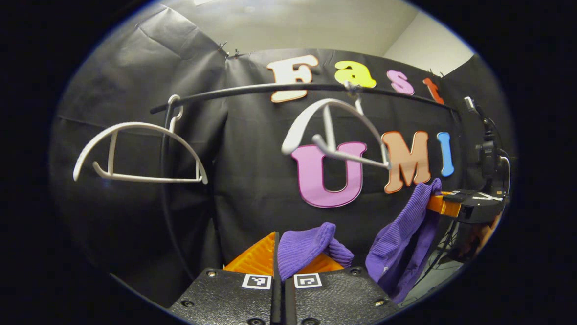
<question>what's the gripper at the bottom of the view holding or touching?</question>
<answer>a purple ribbed piece of fabric</answer>
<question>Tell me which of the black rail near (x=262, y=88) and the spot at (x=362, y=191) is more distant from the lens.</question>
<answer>the spot at (x=362, y=191)</answer>
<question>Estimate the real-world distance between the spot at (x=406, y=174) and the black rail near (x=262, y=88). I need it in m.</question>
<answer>0.670 m</answer>
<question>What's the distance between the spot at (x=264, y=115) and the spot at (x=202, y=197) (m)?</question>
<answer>0.450 m</answer>
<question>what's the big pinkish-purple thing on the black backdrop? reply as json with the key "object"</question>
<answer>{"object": "letter u"}</answer>
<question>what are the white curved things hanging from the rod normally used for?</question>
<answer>hanging up clothes</answer>
